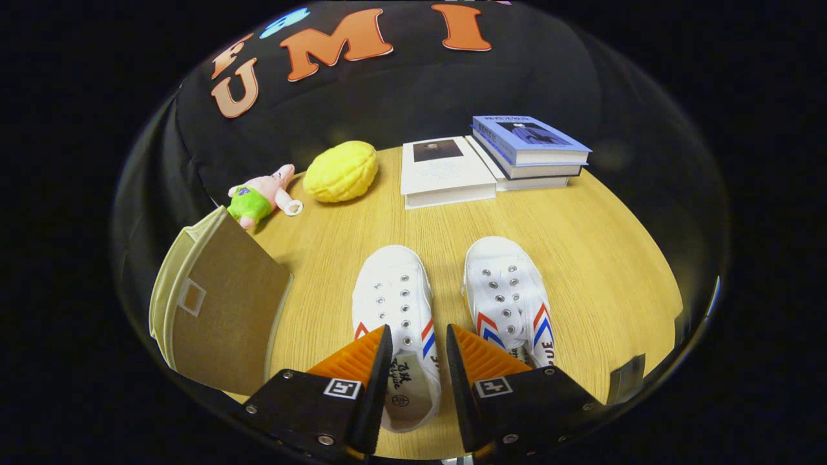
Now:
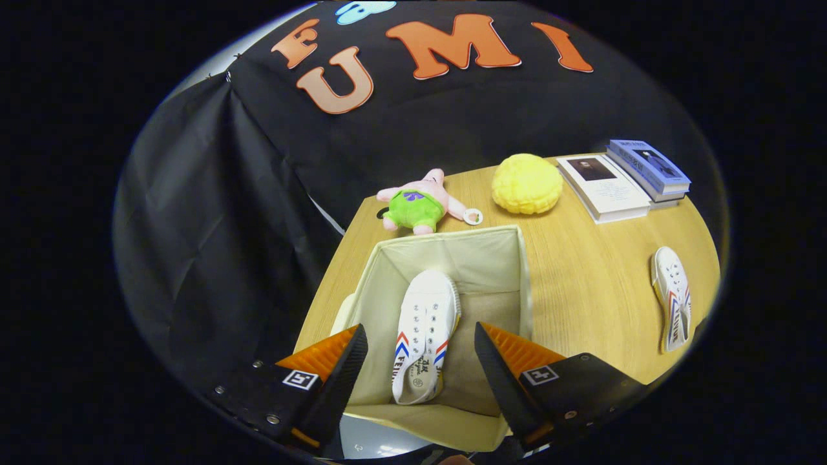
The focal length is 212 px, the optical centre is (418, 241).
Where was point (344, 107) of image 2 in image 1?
[237, 111]
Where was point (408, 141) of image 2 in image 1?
[279, 138]
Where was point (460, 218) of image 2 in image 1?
[283, 210]
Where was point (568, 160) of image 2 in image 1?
[417, 144]
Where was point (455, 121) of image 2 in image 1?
[318, 116]
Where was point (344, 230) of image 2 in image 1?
hidden
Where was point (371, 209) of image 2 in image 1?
hidden
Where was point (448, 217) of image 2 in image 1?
[278, 209]
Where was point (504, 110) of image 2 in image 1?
[365, 100]
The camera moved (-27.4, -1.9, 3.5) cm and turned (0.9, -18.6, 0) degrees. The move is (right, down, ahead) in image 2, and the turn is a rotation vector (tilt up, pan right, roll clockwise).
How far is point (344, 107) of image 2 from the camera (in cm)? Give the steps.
Same point in image 1: (237, 111)
Lens distortion: too large to triangulate
Depth ≈ 59.5 cm
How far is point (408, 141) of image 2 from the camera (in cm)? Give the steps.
Same point in image 1: (279, 138)
Lens distortion: too large to triangulate
Depth ≈ 69.0 cm
